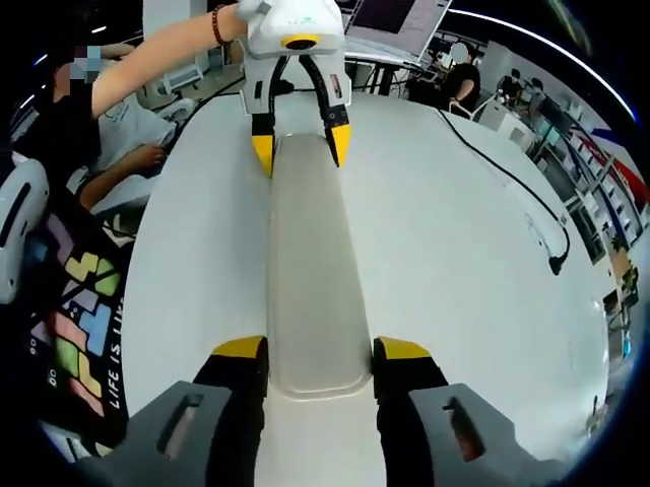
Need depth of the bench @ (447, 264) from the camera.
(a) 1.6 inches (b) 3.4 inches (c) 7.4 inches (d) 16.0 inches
c
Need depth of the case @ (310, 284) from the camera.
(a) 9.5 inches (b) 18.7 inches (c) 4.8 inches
c
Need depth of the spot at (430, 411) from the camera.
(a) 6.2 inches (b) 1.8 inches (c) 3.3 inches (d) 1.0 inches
b
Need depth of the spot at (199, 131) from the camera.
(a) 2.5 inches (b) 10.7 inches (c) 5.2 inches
b
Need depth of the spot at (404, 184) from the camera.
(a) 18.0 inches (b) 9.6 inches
b
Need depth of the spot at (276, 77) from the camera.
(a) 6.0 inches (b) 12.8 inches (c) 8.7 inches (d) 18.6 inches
a
